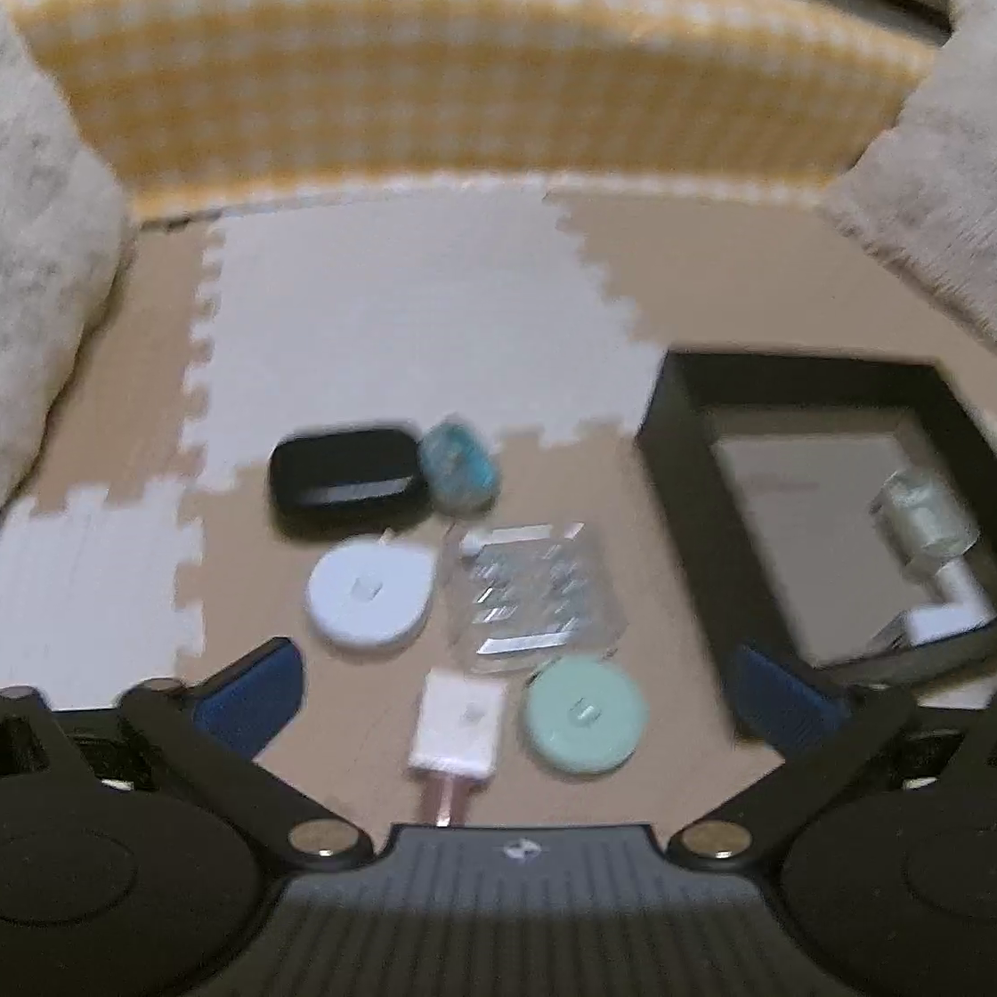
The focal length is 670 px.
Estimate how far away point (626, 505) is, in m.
0.34
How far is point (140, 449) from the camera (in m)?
0.32
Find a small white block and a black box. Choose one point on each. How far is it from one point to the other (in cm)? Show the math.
Small white block: pixel (459, 717), depth ≈ 23.8 cm
Black box: pixel (751, 593), depth ≈ 24.5 cm
Gap across the image ≈ 12.1 cm
Depth gap = 24.5 − 23.8 = 0.7 cm
Total distance = √(gap across the image² + depth gap²) = √(12.1² + 0.7²) = 12.1 cm
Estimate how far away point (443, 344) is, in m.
0.40
